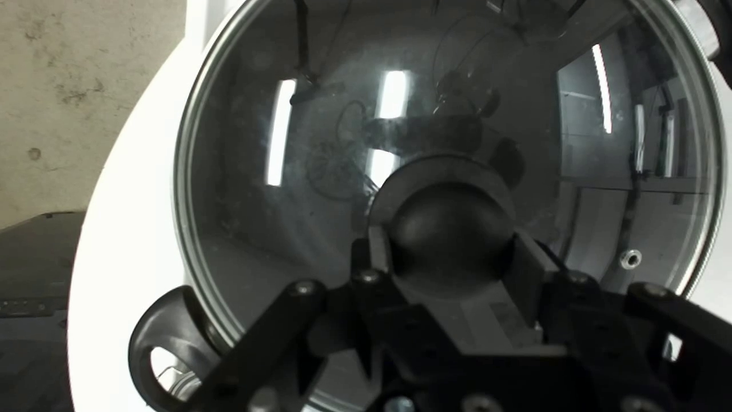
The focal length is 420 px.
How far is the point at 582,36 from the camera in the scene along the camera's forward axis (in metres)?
0.189

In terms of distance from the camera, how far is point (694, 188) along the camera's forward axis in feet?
0.634

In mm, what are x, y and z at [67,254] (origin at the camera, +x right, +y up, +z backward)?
(-611, -98, -864)

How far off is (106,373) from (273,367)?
0.425 m

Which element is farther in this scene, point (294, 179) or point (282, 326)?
point (294, 179)

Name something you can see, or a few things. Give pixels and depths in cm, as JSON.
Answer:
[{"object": "round black knob", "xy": [452, 220], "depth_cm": 15.6}]

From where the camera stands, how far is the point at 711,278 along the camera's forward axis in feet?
1.034

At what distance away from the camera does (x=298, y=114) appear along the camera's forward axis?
21.0cm

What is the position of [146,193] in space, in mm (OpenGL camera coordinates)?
(-196, 13, -375)

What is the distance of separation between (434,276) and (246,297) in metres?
0.106

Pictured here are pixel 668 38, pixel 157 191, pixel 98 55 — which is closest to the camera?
pixel 668 38

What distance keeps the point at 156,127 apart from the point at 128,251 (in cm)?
12.0

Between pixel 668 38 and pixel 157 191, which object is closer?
pixel 668 38

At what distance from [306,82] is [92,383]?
403 mm

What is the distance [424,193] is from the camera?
0.530 feet

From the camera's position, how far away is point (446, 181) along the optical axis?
166mm

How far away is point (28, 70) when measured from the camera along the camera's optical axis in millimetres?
1247

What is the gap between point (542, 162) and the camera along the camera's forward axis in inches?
8.00
